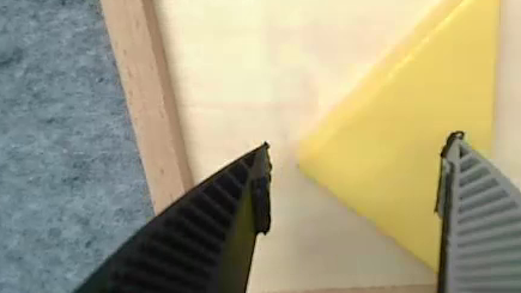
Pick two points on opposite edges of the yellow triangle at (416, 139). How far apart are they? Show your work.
True span ≈ 5.9 cm
Edge pixels: (360, 214), (499, 31)
Span in the image = √((499 − 360)² + (214 − 31)²) = 230 px
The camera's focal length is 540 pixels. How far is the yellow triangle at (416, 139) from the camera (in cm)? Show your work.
Distance from the camera = focal length × true span ÷ span in the image = 540 × 5.9 ÷ 230 = 13.9 cm
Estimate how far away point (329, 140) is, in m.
0.136
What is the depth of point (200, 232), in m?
0.099
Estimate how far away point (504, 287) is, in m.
0.081
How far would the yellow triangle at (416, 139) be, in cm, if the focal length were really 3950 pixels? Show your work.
Distance from the camera = focal length × true span ÷ span in the image = 3950 × 5.9 ÷ 230 = 101.3 cm
